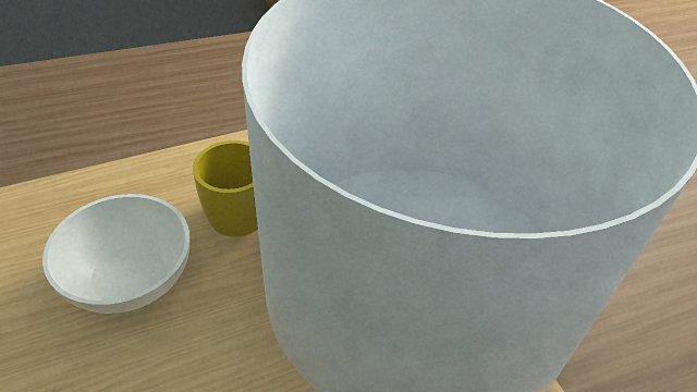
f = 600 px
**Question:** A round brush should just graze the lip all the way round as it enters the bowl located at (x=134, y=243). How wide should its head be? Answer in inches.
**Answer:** 3.2 in

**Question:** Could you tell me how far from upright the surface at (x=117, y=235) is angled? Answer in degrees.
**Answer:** 44 degrees

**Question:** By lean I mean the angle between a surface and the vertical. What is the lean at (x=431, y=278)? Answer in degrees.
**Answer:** 0 degrees

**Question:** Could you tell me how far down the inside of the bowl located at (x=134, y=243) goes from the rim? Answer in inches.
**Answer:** 1.2 in

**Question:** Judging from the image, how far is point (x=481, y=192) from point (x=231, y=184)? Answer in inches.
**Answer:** 7.4 in

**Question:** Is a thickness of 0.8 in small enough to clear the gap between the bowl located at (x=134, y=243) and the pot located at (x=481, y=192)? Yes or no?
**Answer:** Yes

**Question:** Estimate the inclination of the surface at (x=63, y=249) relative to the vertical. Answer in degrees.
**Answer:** 22 degrees

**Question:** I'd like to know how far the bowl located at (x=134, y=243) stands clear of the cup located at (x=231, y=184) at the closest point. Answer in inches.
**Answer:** 0.7 in

